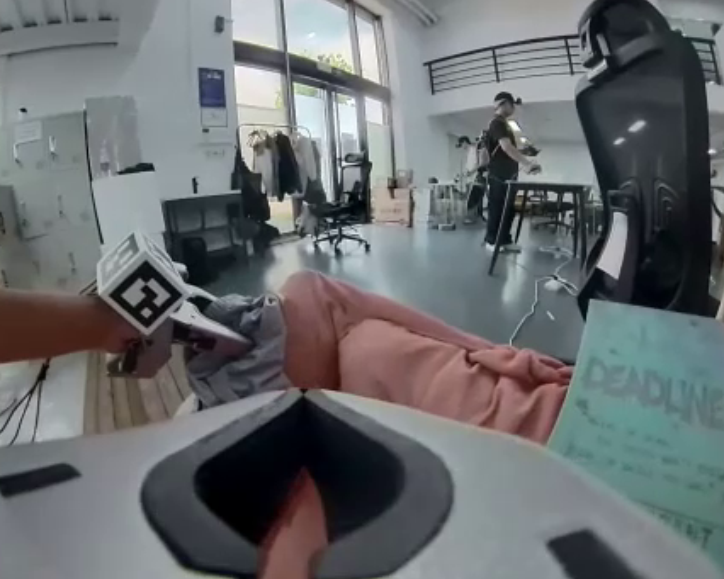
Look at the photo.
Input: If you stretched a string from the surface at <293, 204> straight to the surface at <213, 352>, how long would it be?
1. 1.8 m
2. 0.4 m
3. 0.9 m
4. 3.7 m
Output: 4
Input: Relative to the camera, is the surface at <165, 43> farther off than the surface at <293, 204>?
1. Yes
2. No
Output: 2
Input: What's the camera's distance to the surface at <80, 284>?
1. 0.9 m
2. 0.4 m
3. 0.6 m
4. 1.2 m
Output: 4
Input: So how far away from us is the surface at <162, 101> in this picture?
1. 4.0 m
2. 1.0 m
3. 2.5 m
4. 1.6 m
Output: 4
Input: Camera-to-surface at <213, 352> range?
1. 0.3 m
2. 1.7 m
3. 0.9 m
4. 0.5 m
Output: 1
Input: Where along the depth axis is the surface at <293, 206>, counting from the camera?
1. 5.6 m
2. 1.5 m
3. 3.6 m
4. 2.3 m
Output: 3
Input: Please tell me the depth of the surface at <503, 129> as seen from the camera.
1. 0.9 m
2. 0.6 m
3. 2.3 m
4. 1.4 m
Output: 3
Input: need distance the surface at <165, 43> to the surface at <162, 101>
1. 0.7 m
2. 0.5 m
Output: 1
